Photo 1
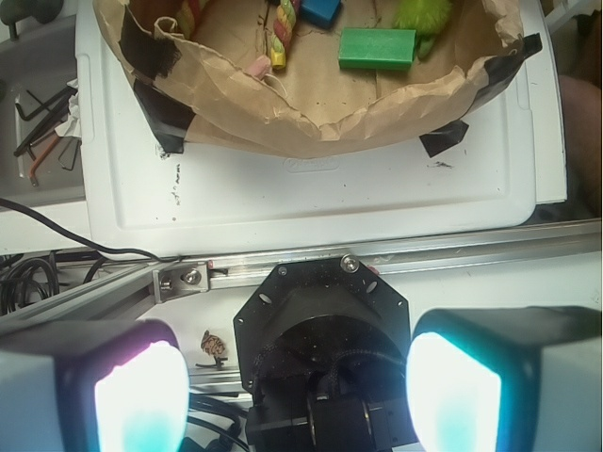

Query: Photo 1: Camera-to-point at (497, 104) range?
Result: About 28.7 cm.
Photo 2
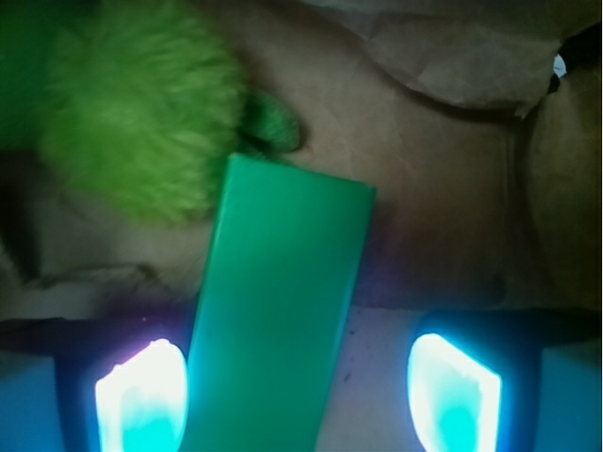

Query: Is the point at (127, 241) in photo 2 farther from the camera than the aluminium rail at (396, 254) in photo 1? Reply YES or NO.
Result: NO.
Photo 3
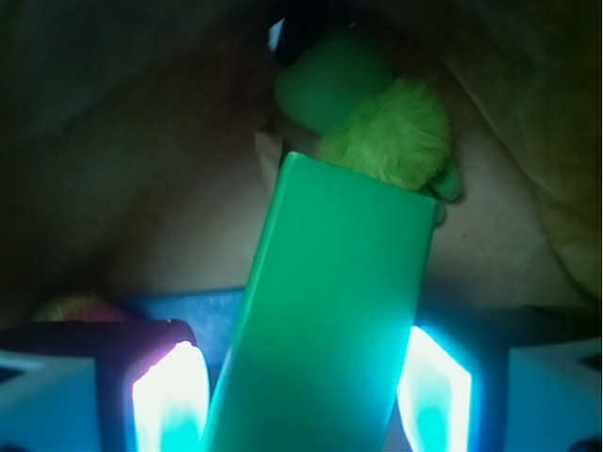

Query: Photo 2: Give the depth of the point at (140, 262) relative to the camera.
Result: About 8.2 cm.
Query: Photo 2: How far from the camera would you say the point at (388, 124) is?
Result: About 9.0 cm.
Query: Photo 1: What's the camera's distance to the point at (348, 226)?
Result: About 29.4 cm.
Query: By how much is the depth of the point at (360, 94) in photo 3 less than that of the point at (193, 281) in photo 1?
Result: 19.3 cm.
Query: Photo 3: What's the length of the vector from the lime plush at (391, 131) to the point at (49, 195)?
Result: About 13.0 cm.
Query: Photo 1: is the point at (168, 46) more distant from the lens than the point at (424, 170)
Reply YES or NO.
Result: NO.
